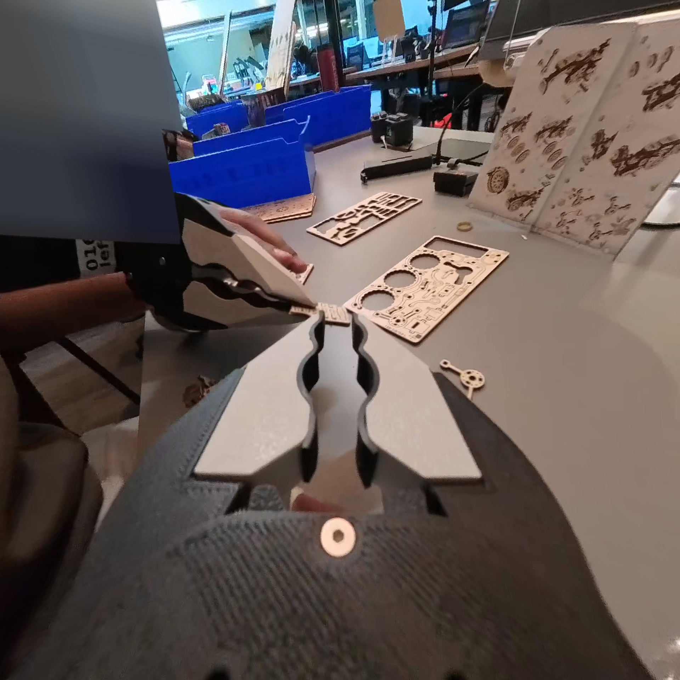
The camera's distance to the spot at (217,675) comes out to 0.04 m.
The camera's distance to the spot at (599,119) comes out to 0.26 m.
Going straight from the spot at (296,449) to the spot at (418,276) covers 0.27 m.
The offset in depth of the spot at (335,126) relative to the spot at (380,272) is 0.53 m.
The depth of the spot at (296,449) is 0.07 m.
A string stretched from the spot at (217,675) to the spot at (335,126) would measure 1.06 m.
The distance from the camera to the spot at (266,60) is 4.73 m.
